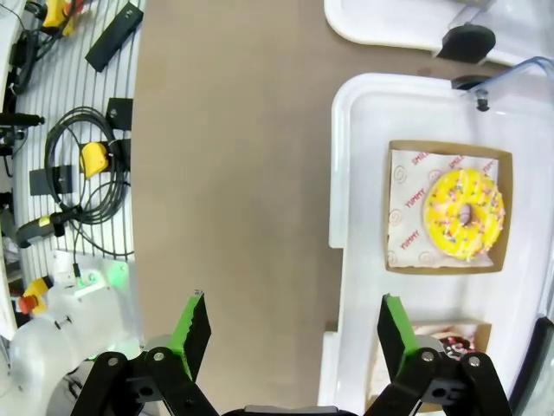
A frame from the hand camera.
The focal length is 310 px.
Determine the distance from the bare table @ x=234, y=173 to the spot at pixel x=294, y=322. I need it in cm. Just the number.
18.9

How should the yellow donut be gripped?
Hold it lightly by its sides so the icing and sprinkles aren't damaged.

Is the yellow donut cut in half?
No, it's whole.

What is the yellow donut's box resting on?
The box is resting on a white tray.

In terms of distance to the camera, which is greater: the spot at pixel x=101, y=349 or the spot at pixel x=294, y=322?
spot at pixel x=101, y=349

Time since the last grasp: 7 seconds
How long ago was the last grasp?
The last grasp was 7 seconds ago.

